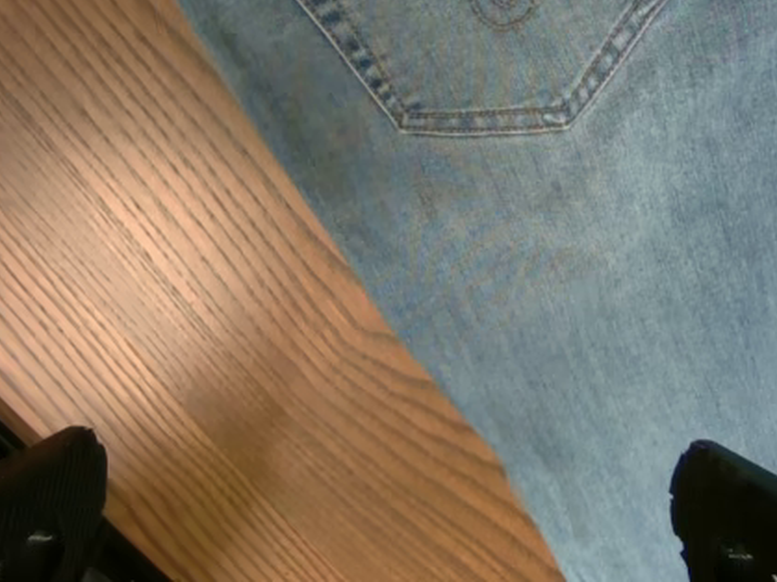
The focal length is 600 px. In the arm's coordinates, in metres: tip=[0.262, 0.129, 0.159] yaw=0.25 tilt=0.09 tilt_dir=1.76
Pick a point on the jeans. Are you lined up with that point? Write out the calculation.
Jeans: at (620, 121)
Going straight down, the gripper lands at: (389, 185)
Error right in the image ≈ 0.092 m
Error up in the image ≈ 0.028 m
Image right, in the arm's axes = (cos(yaw), sin(yaw)) = (cos(0.25), sin(0.25)) = (0.969, 0.247)
Image up, in the arm's axes = (-sin(yaw), cos(yaw)) = (-0.247, 0.969)
Move = error right × image right + error up × image up = 0.092 × (0.969, 0.247) + 0.028 × (-0.247, 0.969) = (0.082, 0.050) m
Target = tip + move = (0.262, 0.129) + (0.082, 0.050) = (0.344, 0.179) m
Distance to move = √(0.082² + 0.050²) = 0.096 m
Lined up (within 0.02 m)? 0.096 ≥ 0.02, so no
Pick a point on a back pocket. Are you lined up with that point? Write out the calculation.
Back pocket: at (484, 10)
Going straight down, the gripper lands at: (389, 185)
Error right in the image ≈ 0.035 m
Error up in the image ≈ 0.068 m
Image right, in the arm's axes = (cos(yaw), sin(yaw)) = (cos(0.25), sin(0.25)) = (0.969, 0.247)
Image up, in the arm's axes = (-sin(yaw), cos(yaw)) = (-0.247, 0.969)
Move = error right × image right + error up × image up = 0.035 × (0.969, 0.247) + 0.068 × (-0.247, 0.969) = (0.017, 0.075) m
Target = tip + move = (0.262, 0.129) + (0.017, 0.075) = (0.279, 0.204) m
Distance to move = √(0.017² + 0.075²) = 0.077 m
Lined up (within 0.02 m)? 0.077 ≥ 0.02, so no
